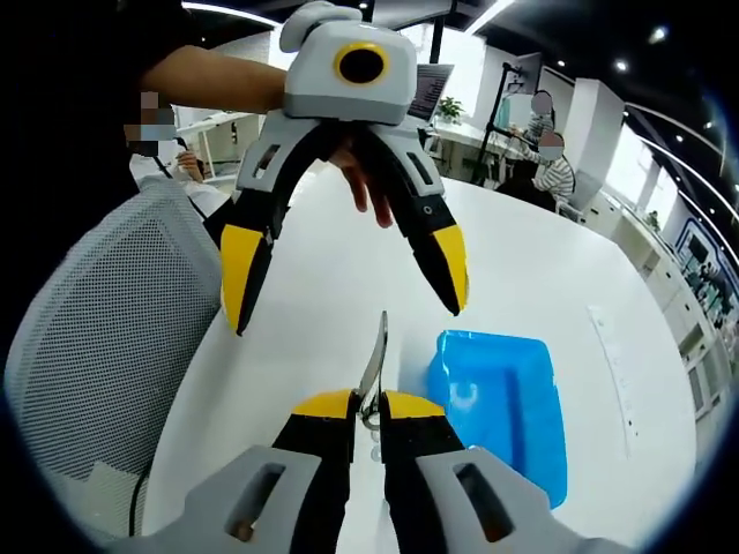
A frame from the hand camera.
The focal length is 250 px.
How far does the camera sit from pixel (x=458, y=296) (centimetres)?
12.9 centimetres
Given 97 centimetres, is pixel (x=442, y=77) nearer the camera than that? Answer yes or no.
Yes
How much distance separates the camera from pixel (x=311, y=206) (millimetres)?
432 millimetres
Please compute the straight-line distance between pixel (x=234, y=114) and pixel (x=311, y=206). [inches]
124.5 inches
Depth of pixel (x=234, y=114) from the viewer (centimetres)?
223.3 centimetres
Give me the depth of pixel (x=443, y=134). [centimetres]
169.7 centimetres
